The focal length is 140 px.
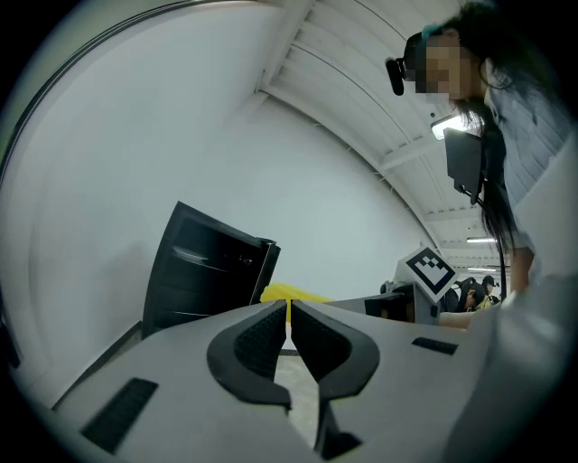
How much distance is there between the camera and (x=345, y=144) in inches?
67.34

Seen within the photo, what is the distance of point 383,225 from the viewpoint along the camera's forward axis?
6.004ft

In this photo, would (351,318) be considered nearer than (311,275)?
Yes

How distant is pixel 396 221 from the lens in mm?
2002

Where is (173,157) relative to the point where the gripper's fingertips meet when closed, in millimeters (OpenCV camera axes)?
(-725, -511, 525)

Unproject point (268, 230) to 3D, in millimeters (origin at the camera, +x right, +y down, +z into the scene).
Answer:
(-185, -11, 1204)

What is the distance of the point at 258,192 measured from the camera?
1198 millimetres

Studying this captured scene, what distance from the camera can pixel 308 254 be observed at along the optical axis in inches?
52.33

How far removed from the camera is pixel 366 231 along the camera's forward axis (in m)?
1.670

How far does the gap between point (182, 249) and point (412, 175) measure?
296.7 cm

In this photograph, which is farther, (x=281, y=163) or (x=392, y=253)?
(x=392, y=253)

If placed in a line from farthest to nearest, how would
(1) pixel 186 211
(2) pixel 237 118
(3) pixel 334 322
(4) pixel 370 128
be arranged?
1. (4) pixel 370 128
2. (2) pixel 237 118
3. (1) pixel 186 211
4. (3) pixel 334 322

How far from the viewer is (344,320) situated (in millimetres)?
68

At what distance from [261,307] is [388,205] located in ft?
8.310

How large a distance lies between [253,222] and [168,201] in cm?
69.5

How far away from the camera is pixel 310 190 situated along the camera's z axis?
140.2cm

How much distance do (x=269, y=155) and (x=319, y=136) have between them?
0.802 meters

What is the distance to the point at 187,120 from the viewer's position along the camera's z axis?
56.7cm

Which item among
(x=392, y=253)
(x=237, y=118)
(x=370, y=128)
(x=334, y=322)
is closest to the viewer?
(x=334, y=322)

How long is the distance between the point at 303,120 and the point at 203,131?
127.4 centimetres

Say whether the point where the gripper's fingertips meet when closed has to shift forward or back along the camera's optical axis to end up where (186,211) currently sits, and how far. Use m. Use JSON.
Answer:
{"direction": "forward", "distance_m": 0.239}

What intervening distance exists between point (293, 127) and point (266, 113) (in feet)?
1.201

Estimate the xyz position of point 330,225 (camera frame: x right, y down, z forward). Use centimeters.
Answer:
(45.7, -6.3, 146.0)

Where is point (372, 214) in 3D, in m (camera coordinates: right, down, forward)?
(1.175, -0.235, 1.750)

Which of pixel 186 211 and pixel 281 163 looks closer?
pixel 186 211

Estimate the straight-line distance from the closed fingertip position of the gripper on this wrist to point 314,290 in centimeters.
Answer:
134.8

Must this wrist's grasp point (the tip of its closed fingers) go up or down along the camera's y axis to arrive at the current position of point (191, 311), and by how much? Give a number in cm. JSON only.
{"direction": "down", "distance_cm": 38.2}
